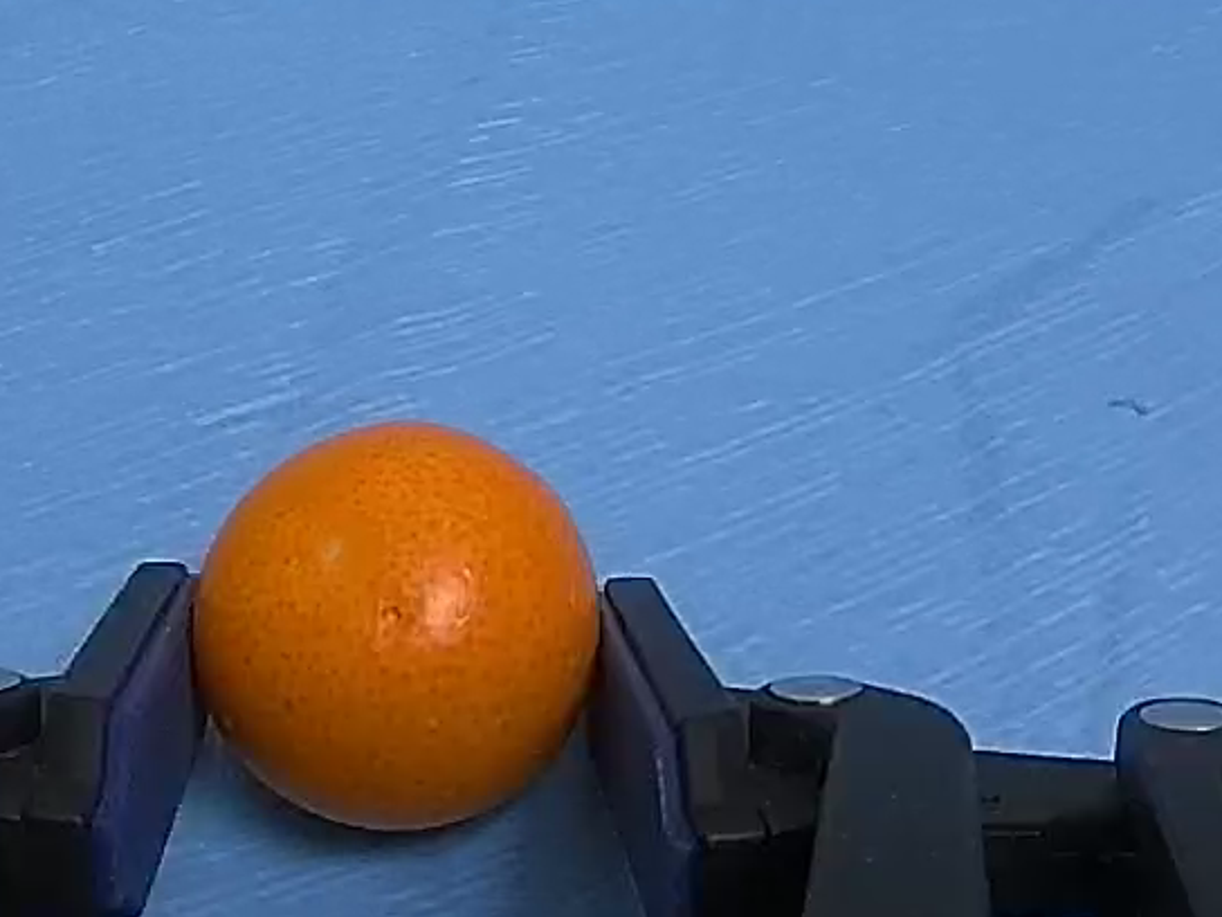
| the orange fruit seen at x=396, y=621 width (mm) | 33 |
